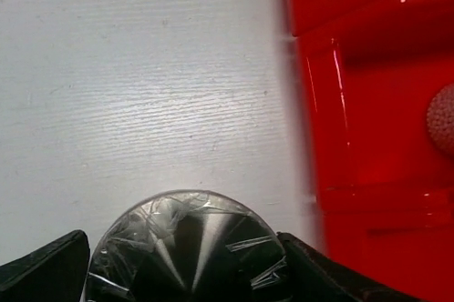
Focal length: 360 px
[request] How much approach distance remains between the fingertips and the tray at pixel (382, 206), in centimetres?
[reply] About 5.0 centimetres along the axis.
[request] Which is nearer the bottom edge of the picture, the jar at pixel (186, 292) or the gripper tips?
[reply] The jar at pixel (186, 292) is closer to the bottom edge than the gripper tips.
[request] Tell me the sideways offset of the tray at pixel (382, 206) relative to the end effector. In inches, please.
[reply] Just about 4.6 inches to the right.
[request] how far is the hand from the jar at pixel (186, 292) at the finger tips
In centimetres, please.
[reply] The gap is 4.0 centimetres.
